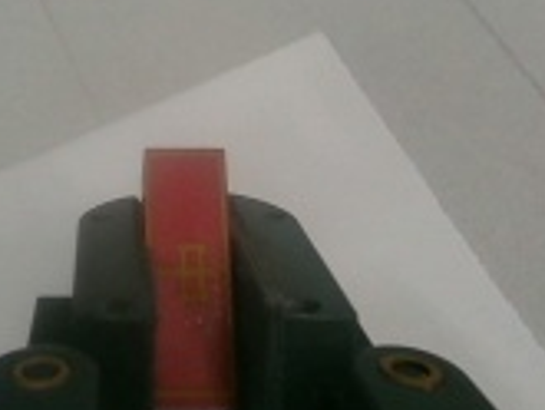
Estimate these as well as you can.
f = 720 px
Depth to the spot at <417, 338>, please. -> 150 mm
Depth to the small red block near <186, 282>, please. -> 90 mm
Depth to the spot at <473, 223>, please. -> 162 mm
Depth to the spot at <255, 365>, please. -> 80 mm
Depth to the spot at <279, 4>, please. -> 181 mm
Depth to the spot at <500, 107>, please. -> 174 mm
